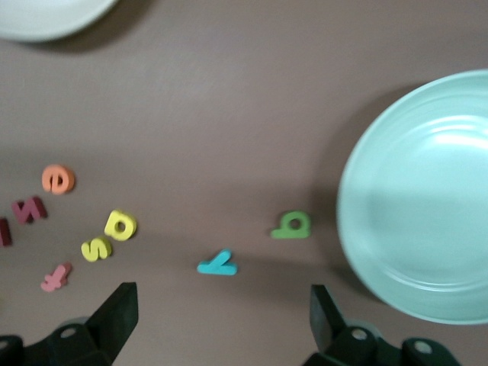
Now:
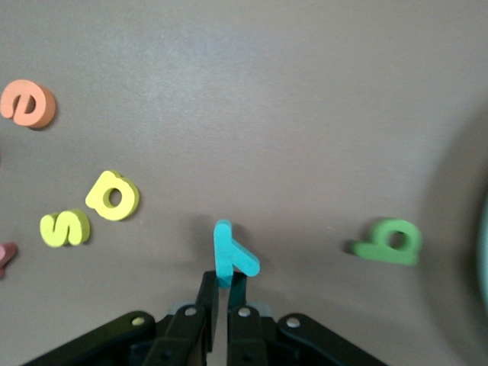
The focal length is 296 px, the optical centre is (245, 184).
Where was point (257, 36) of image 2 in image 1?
[186, 112]
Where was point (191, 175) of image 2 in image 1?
[164, 204]
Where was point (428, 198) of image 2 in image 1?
[313, 194]
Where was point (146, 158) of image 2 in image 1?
[135, 199]
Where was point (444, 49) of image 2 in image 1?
[305, 99]
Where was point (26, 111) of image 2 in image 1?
[58, 184]
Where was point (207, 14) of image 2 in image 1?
[152, 104]
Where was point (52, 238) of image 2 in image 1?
[90, 256]
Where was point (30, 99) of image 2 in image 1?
[59, 176]
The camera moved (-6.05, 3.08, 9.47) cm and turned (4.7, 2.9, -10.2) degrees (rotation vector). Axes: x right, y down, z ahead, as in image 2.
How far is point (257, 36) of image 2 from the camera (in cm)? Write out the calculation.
Same point in image 1: (186, 112)
Lens distortion: small
Without the rotation = (186, 112) rotated by (-4.7, -2.9, 10.2) degrees = (183, 126)
Parallax in y = 126 − 36 = 90 px
Pixels from centre = 126 − 184 = -58 px
Depth = (focal length × move down − pixels from centre × move ahead) ÷ parallax = (296 × 3.08 − (-58) × 9.47) ÷ 90 = (911.68 − (-549.26)) ÷ 90 = 1460.94 ÷ 90 = 16.2 cm
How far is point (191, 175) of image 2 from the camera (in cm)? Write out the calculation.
Same point in image 1: (164, 204)
Lens distortion: small
Without the rotation = (164, 204) rotated by (-4.7, -2.9, 10.2) degrees = (143, 213)
Parallax in x = 143 − 191 = -48 px
Pixels from centre = 143 − 245 = -102 px
Depth = (focal length × move right − pixels from centre × move ahead) ÷ parallax = (296 × (-6.05) − (-102) × 9.47) ÷ (-48) = (-1790.8 − (-965.94)) ÷ (-48) = -824.86 ÷ (-48) = 17.2 cm
